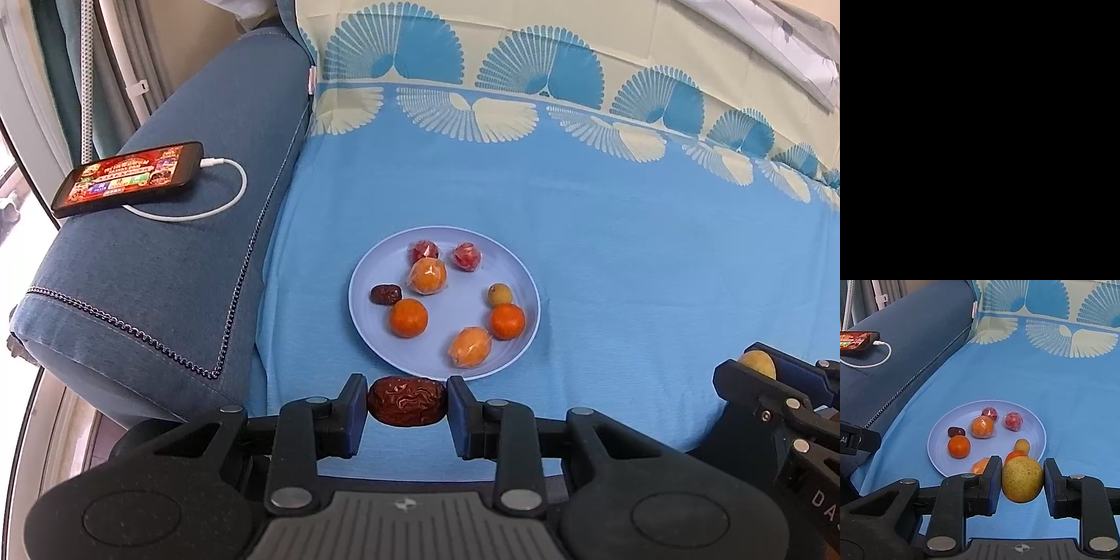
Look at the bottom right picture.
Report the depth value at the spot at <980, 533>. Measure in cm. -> 35.8
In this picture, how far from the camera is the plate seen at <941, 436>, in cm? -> 49.6
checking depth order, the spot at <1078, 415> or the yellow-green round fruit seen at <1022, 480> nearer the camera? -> yellow-green round fruit seen at <1022, 480>
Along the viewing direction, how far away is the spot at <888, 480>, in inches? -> 17.3
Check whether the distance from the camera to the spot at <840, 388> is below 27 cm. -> Nope
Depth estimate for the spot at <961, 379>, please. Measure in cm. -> 64.1
